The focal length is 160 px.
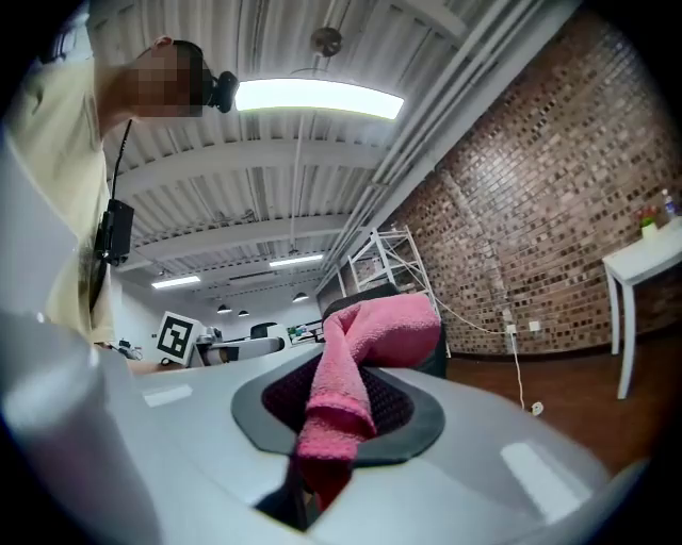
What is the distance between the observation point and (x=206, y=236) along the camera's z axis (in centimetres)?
229.4

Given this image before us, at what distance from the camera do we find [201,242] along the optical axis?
7.385 feet

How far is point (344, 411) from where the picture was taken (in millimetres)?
63

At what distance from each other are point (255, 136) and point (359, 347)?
6.885 ft

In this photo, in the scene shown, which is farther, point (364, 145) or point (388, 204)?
point (388, 204)

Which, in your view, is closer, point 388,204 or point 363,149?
point 363,149

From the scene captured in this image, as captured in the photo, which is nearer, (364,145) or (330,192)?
(364,145)

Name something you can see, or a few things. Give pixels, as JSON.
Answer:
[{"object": "cloth", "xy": [346, 395]}]

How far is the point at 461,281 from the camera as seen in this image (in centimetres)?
158.7

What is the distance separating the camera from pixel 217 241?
7.717 feet

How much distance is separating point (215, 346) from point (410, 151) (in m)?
2.227

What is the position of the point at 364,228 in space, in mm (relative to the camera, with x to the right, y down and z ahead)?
(507, -838, 3352)

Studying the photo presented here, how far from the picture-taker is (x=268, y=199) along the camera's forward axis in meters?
2.281

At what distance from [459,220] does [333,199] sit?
204.1 cm

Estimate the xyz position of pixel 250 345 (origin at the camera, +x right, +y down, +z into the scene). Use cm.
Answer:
(-12.1, 10.5, 18.8)

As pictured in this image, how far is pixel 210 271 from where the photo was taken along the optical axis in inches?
148.83

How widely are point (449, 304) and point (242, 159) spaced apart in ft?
9.309

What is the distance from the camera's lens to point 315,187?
2.365 m
